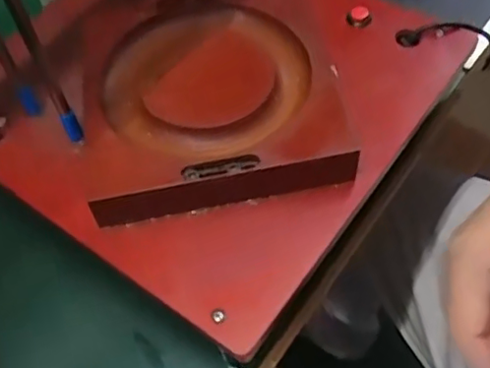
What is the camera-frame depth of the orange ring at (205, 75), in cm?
39.3
